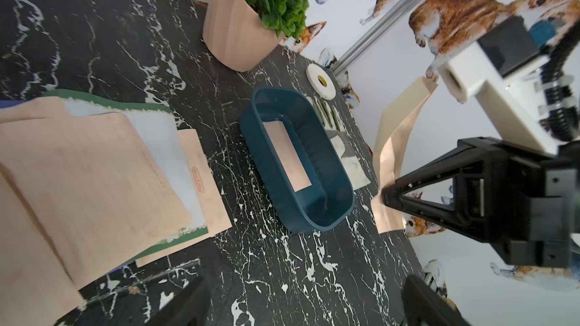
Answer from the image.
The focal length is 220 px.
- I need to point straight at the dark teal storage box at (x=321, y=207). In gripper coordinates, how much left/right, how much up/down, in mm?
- Shift 28 mm to the right and 176 mm down.
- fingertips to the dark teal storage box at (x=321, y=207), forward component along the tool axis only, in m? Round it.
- 0.28 m.
